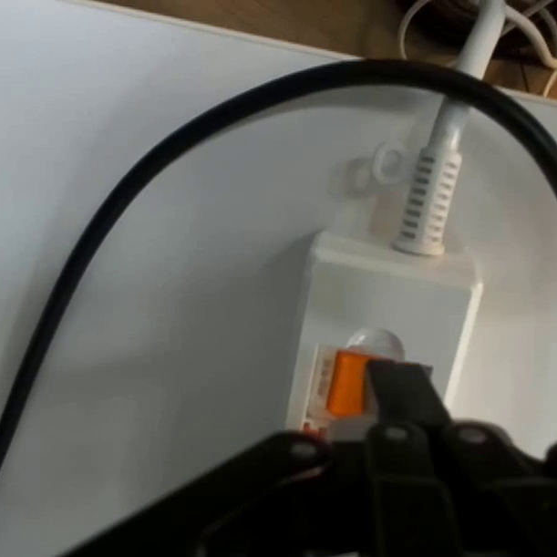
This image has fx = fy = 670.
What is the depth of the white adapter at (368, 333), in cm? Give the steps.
True span ≈ 4.6 cm
Edges: (300, 322), (466, 349)
Apparent span = √((466 − 300)² + (349 − 322)²) = 168 px
Depth = focal length × true span / apparent span = 670 × 4.6 / 168 = 18.3 cm
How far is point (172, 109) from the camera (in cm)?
21.6
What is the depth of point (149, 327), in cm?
24.1
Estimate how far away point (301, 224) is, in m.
0.219
